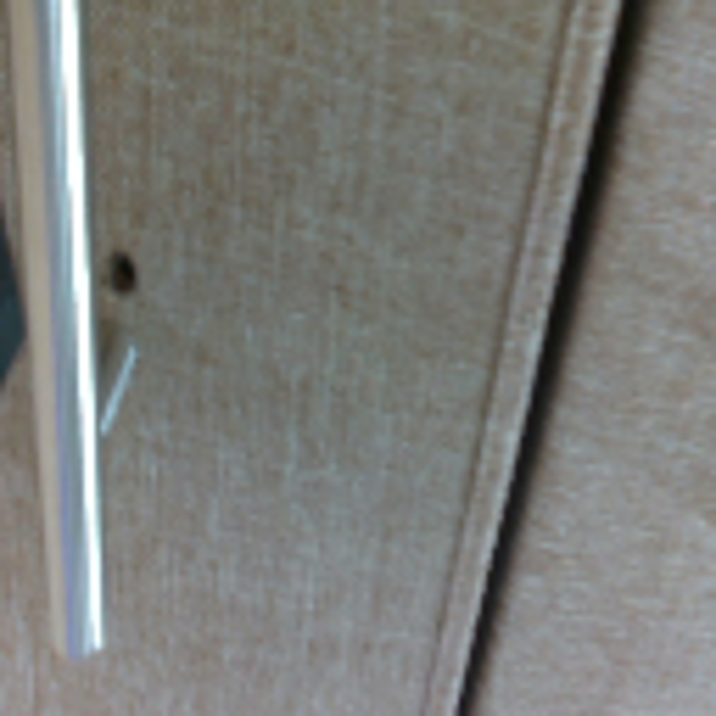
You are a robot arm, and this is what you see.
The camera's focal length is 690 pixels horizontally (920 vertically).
What's nearer the camera in this picture, the spot at (578, 260) or the spot at (528, 550)? Answer in a sentence.
=> Comparing the spot at (578, 260) with the spot at (528, 550), the nearer to the camera is the spot at (578, 260).
Compare the depth of the spot at (388, 578) and the spot at (260, 69); which is closer to the camera? Answer in a sentence.
=> From the camera's viewpoint, the closer of the spot at (388, 578) and the spot at (260, 69) is the spot at (260, 69).
Tell me if the spot at (282, 209) is farther away than the spot at (679, 467). Reply YES or NO.
=> NO
Please report the distance between the lens and the spot at (282, 371). Answer in a sentence.
=> The camera sees the spot at (282, 371) at a depth of 6.9 inches.
What's the spatial distance between the spot at (578, 260) and the spot at (260, 69)? Reply in plain English.
=> Straight-line distance, the spot at (578, 260) to the spot at (260, 69): 3.3 inches.
Distance, the spot at (282, 209) to the spot at (679, 467)? Answer in a sentence.
=> distance from the spot at (282, 209) to the spot at (679, 467) is roughly 4.7 inches
